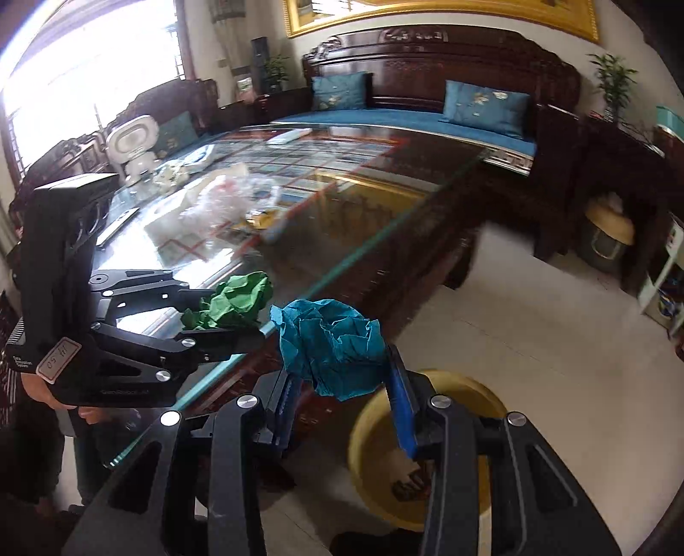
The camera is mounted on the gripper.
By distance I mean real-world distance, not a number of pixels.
the point at (324, 294) to the point at (143, 394) straight line	19.7 cm
blue-cushioned wooden sofa pixel	(427, 119)
which farther the point at (542, 353) vs the point at (129, 291)	The point at (542, 353)
sensor-to-yellow bin distance	51.6 cm
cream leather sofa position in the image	No cream leather sofa visible
